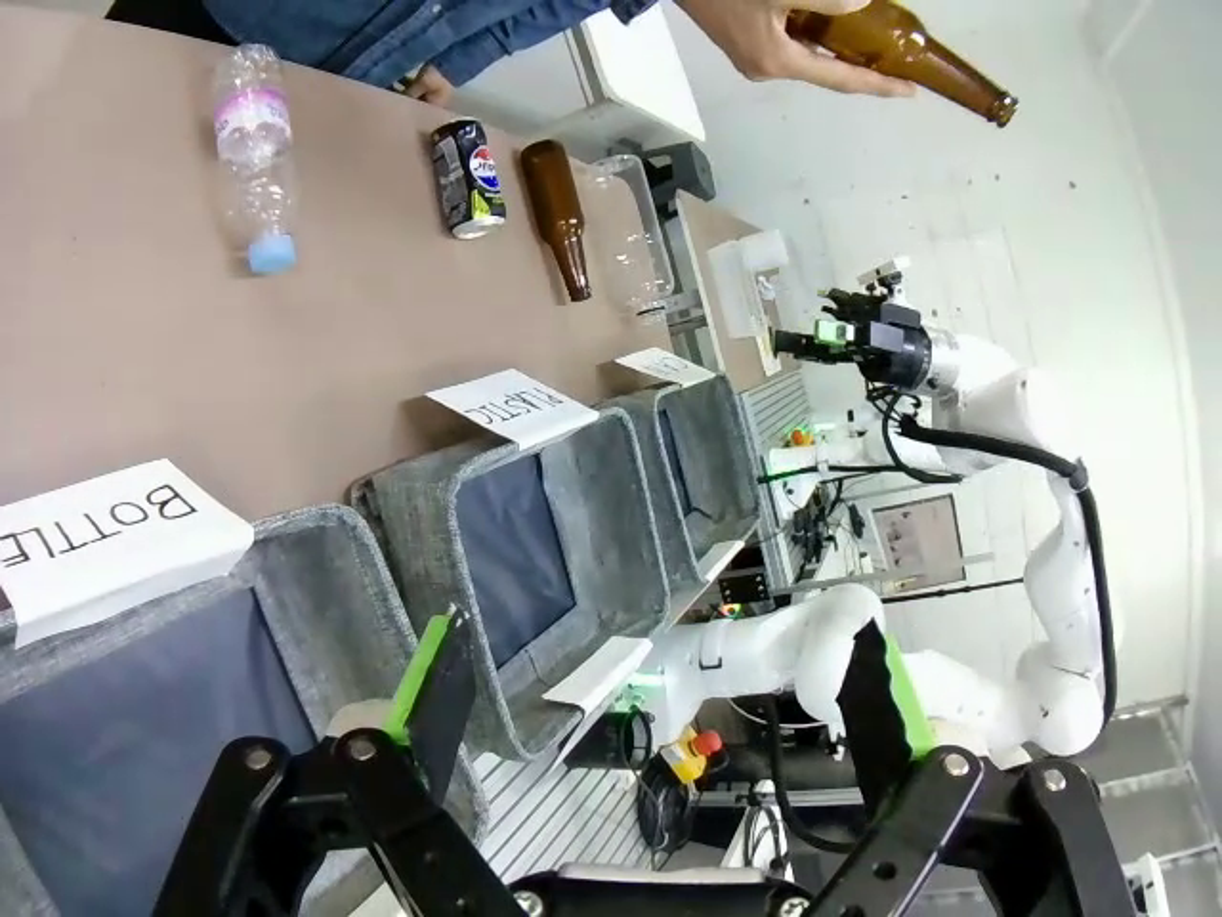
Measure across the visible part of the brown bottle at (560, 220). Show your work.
Actual size ≈ 5.6 cm
Opposite edges: (538, 227), (583, 215)
Apparent size = √((583 - 538)² + (227 - 215)²) = 47 px
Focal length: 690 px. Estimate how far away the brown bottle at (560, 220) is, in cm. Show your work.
Distance from the camera = focal length × actual size / apparent size = 690 × 5.6 / 47 = 82.2 cm
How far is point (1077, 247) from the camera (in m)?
2.216
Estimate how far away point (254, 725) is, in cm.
36.2
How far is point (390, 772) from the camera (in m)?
0.092
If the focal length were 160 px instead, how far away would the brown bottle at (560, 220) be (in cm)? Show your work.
Distance from the camera = focal length × actual size / apparent size = 160 × 5.6 / 47 = 19.1 cm
